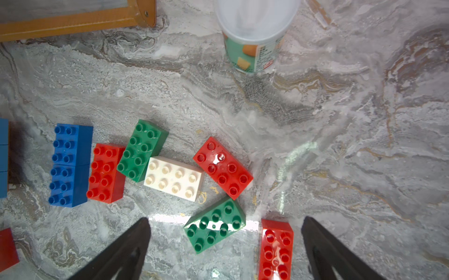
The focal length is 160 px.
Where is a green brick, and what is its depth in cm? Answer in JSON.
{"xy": [148, 136], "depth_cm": 17.9}
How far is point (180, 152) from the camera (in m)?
0.20
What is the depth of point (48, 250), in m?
0.22
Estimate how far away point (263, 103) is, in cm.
18.8
